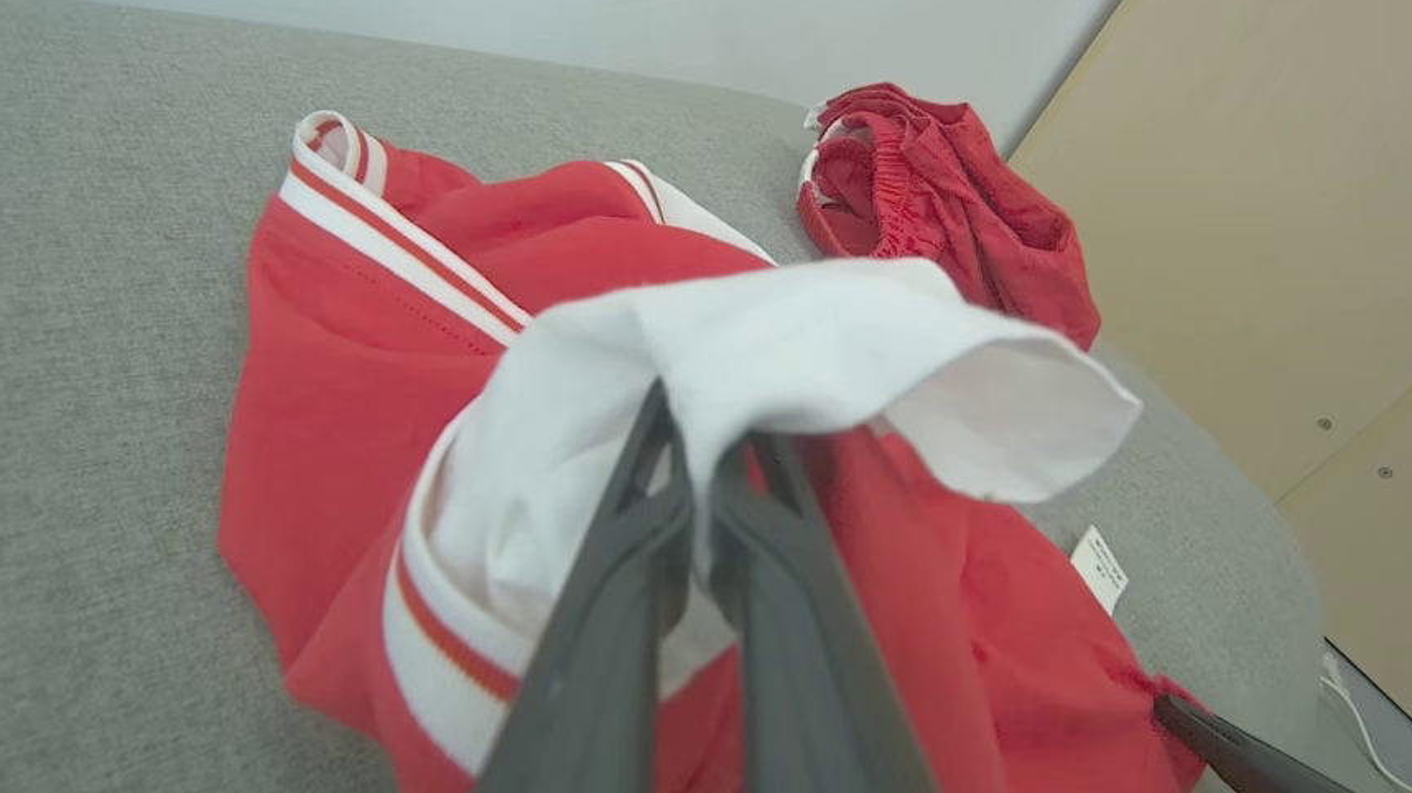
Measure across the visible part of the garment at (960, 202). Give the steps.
Physical size ≈ 13.4 cm
Opposite edges: (813, 149), (1081, 247)
Size in pixels = √((1081 - 813)² + (247 - 149)²) = 285 px
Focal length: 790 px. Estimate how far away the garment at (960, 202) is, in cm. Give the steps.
Distance = focal length · physical size / size in pixels = 790 · 13.4 / 285 = 37.1 cm
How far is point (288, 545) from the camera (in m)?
0.159
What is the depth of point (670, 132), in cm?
40.4
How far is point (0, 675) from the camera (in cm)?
12.6
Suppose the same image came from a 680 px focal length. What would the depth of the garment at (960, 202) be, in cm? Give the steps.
Distance = focal length · physical size / size in pixels = 680 · 13.4 / 285 = 32.0 cm
